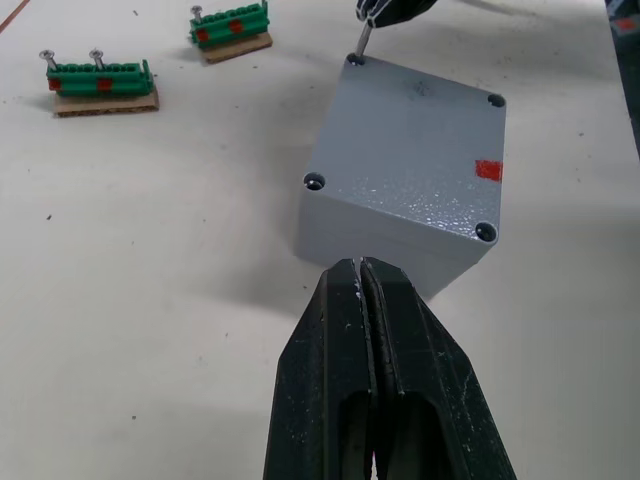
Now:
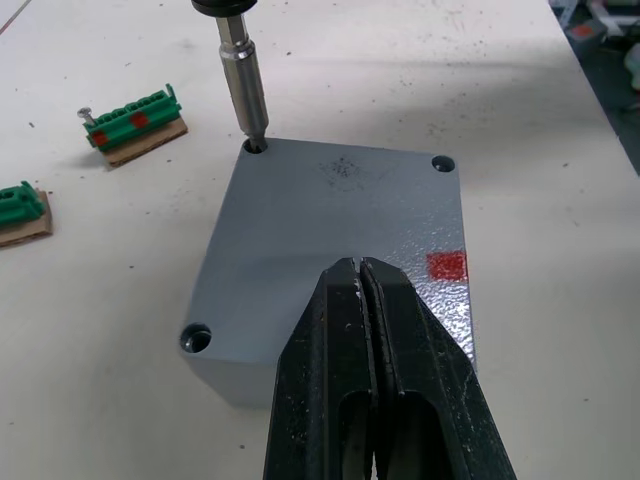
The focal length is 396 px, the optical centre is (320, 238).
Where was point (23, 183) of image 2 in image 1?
[143, 61]
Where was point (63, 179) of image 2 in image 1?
[166, 66]
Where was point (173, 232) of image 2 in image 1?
[258, 125]
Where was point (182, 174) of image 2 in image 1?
[266, 80]
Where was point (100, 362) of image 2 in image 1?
[202, 210]
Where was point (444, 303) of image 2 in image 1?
[482, 197]
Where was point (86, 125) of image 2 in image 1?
[193, 21]
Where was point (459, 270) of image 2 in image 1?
[496, 174]
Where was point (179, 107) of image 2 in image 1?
[268, 22]
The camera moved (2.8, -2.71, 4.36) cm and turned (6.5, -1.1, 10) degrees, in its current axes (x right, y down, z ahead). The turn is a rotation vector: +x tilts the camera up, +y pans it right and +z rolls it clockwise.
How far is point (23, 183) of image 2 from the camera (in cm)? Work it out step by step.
Same point in image 1: (143, 61)
Lens distortion: small
Corrected for the turn = (143, 61) rotated by (-6.5, 1.1, -10) degrees = (136, 144)
Shift in x = 136 - 23 = 113 px
Pixels from centre = 136 - 320 = -184 px
Depth = (focal length * move right - pixels from centre * move ahead) / shift = (396 * 2.8 - (-184) * 4.36) / 113 = (1108.8 - (-802.24)) / 113 = 1911.04 / 113 = 16.9 cm
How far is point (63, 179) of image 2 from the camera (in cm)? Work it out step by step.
Same point in image 1: (166, 66)
Lens distortion: small
Corrected for the turn = (166, 66) rotated by (-6.5, 1.1, -10) degrees = (158, 145)
Shift in x = 158 - 63 = 95 px
Pixels from centre = 158 - 320 = -162 px
Depth = (focal length * move right - pixels from centre * move ahead) / shift = (396 * 2.8 - (-162) * 4.36) / 95 = (1108.8 - (-706.32)) / 95 = 1815.12 / 95 = 19.1 cm
